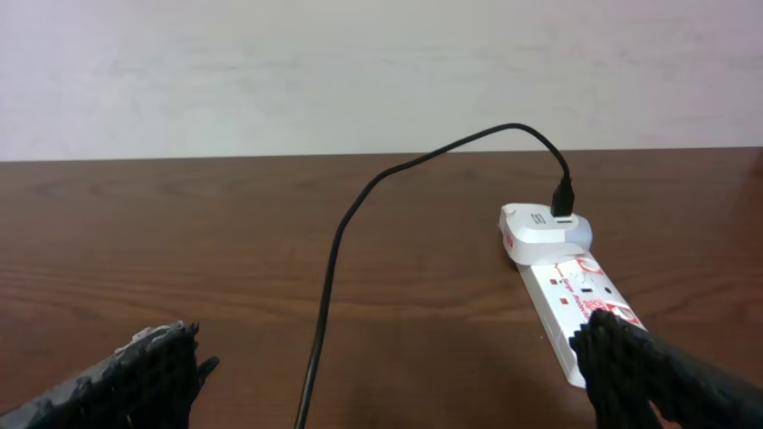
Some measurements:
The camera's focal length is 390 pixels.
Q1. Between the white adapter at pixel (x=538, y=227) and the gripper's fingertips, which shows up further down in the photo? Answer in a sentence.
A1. The gripper's fingertips are further down in the photo.

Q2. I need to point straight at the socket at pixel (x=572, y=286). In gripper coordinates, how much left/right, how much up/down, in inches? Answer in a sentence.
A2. Aligning the claw with the socket at pixel (x=572, y=286) in the end effector's frame takes 6.1 inches right and 4.3 inches down.

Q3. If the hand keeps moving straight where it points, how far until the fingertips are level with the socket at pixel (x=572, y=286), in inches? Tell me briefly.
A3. About 7.3 inches along the axis.

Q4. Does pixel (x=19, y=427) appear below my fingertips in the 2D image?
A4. Yes.

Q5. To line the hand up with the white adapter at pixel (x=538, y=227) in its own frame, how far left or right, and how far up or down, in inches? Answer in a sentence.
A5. To center the white adapter at pixel (x=538, y=227) on the tool axis, the gripper moves 5.3 inches right and 3.0 inches down.

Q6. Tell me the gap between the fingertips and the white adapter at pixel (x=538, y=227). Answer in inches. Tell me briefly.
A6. 10.6 inches.

